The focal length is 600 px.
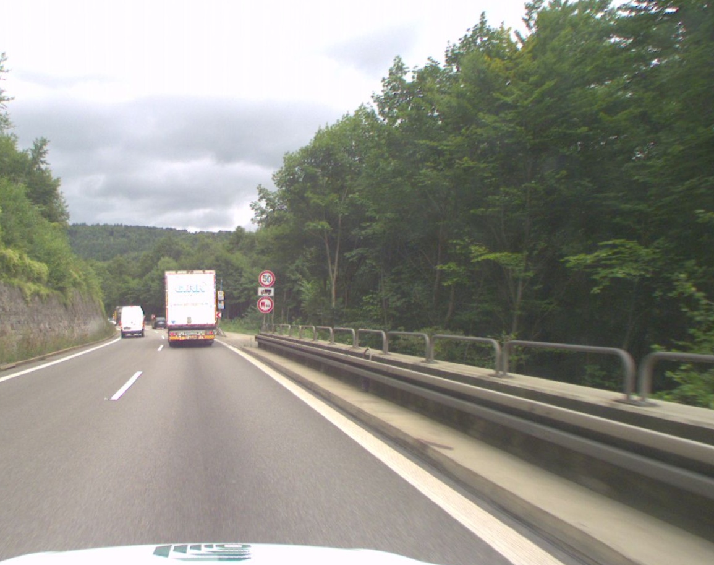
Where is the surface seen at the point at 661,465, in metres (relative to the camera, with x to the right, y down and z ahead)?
(1.84, 1.17, 4.44)

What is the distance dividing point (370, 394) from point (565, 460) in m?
5.37

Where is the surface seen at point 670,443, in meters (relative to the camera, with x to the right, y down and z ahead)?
(1.86, 1.01, 4.38)

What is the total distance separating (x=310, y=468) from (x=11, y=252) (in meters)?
24.9

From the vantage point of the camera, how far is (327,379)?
43.4 feet

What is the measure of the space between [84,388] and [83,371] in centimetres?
453

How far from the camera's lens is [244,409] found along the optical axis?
9.60 metres

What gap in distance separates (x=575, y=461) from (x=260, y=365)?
13.8 metres

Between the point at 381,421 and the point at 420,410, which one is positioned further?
the point at 420,410

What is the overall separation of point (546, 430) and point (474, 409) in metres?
1.32

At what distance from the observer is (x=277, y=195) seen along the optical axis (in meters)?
30.1

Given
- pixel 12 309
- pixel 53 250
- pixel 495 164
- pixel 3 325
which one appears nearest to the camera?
pixel 495 164

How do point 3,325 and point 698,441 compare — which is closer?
point 698,441

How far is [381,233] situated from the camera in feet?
96.2

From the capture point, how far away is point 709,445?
13.7 ft

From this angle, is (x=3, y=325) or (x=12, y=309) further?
(x=12, y=309)

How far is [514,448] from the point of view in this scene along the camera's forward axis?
6377mm

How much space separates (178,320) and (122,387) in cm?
1640

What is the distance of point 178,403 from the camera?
10204mm

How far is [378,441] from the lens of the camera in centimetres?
749

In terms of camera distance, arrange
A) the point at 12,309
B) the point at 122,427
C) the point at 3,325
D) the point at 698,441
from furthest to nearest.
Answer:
the point at 12,309 → the point at 3,325 → the point at 122,427 → the point at 698,441

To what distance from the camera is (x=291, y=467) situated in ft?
19.8

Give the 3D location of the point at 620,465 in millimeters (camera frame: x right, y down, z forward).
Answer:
(1754, 1285, 4823)
